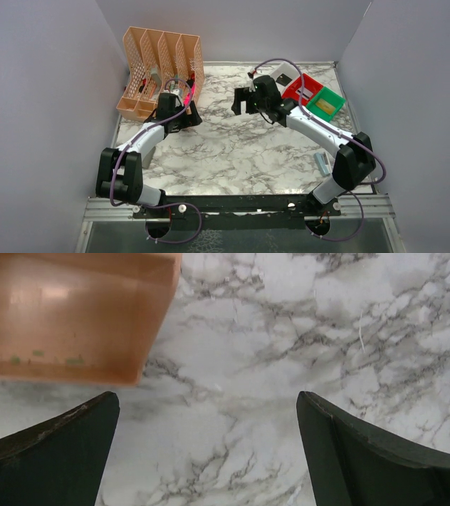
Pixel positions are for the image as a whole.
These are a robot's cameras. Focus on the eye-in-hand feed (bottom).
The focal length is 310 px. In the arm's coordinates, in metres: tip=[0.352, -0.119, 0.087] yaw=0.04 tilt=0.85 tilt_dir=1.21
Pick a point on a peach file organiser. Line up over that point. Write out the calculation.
Peach file organiser: at (48, 306)
Where the gripper would land: (170, 377)
Offset right in the picture ≈ -0.072 m
Offset up in the picture ≈ 0.046 m
Picture right, in the arm's axes = (cos(yaw), sin(yaw)) = (cos(0.04), sin(0.04)) = (0.999, 0.040)
Picture up, in the arm's axes = (-sin(yaw), cos(yaw)) = (-0.040, 0.999)
Move = offset right × picture right + offset up × picture up = -0.072 × (0.999, 0.040) + 0.046 × (-0.040, 0.999) = (-0.074, 0.043) m
Goal = tip + move = (0.352, -0.119) + (-0.074, 0.043) = (0.278, -0.076) m
Length of the move = √((-0.074)² + 0.043²) = 0.086 m
Lined up to begin with (within 0.02 m)? 0.086 ≥ 0.02, so no
